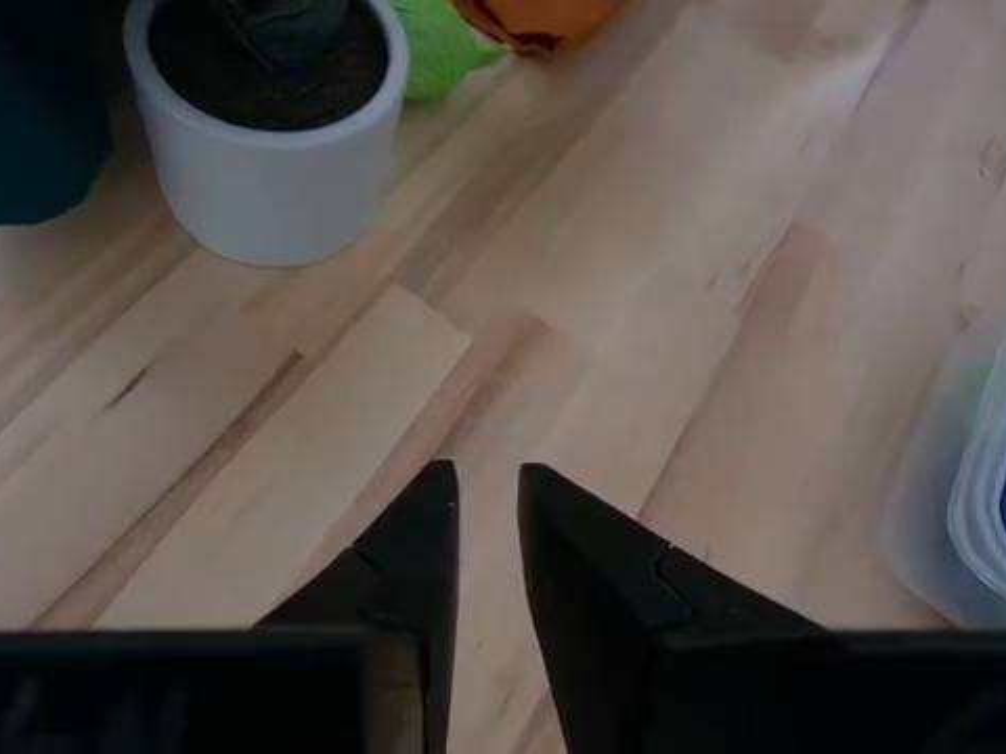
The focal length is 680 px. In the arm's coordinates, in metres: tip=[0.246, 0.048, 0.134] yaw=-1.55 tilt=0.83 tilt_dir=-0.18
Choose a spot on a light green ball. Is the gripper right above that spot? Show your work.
Light green ball: at (449, 53)
Going straight down, the gripper lands at: (371, 621)
Offset right in the image ≈ 0.023 m
Offset up in the image ≈ 0.245 m
Image right, in the arm's axes = (cos(yaw), sin(yaw)) = (cos(-1.55), sin(-1.55)) = (0.021, -1.000)
Image up, in the arm's axes = (-sin(yaw), cos(yaw)) = (1.000, 0.021)
Move = offset right × image right + offset up × image up = 0.023 × (0.021, -1.000) + 0.245 × (1.000, 0.021) = (0.245, -0.018) m
Target = tip + move = (0.246, 0.048) + (0.245, -0.018) = (0.491, 0.030) m
Length of the move = √(0.245² + (-0.018)²) = 0.246 m
Lined up (within 0.02 m)? 0.246 ≥ 0.02, so no
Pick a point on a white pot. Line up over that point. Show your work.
White pot: at (271, 195)
Going straight down, the gripper lands at: (371, 621)
Offset right in the image ≈ -0.046 m
Offset up in the image ≈ 0.132 m
Image right, in the arm's axes = (cos(yaw), sin(yaw)) = (cos(-1.55), sin(-1.55)) = (0.021, -1.000)
Image up, in the arm's axes = (-sin(yaw), cos(yaw)) = (1.000, 0.021)
Move = offset right × image right + offset up × image up = -0.046 × (0.021, -1.000) + 0.132 × (1.000, 0.021) = (0.131, 0.049) m
Target = tip + move = (0.246, 0.048) + (0.131, 0.049) = (0.377, 0.097) m
Length of the move = √(0.131² + 0.049²) = 0.140 m
Already lined up (within 0.02 m)? 0.140 ≥ 0.02, so no
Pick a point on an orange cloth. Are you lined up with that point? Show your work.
Orange cloth: at (552, 30)
Going straight down, the gripper lands at: (371, 621)
Offset right in the image ≈ 0.081 m
Offset up in the image ≈ 0.289 m
Image right, in the arm's axes = (cos(yaw), sin(yaw)) = (cos(-1.55), sin(-1.55)) = (0.021, -1.000)
Image up, in the arm's axes = (-sin(yaw), cos(yaw)) = (1.000, 0.021)
Move = offset right × image right + offset up × image up = 0.081 × (0.021, -1.000) + 0.289 × (1.000, 0.021) = (0.291, -0.075) m
Target = tip + move = (0.246, 0.048) + (0.291, -0.075) = (0.537, -0.027) m
Length of the move = √(0.291² + (-0.075)²) = 0.301 m
Lined up (within 0.02 m)? 0.301 ≥ 0.02, so no
